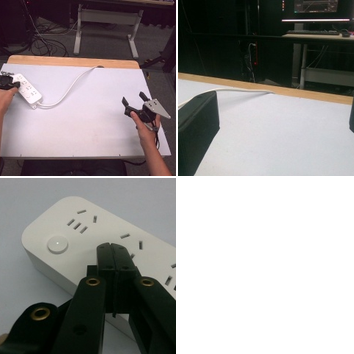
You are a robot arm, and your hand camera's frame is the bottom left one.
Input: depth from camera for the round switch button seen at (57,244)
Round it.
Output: Approximately 11 cm.
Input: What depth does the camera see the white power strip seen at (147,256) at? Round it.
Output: I'd say 11 cm.
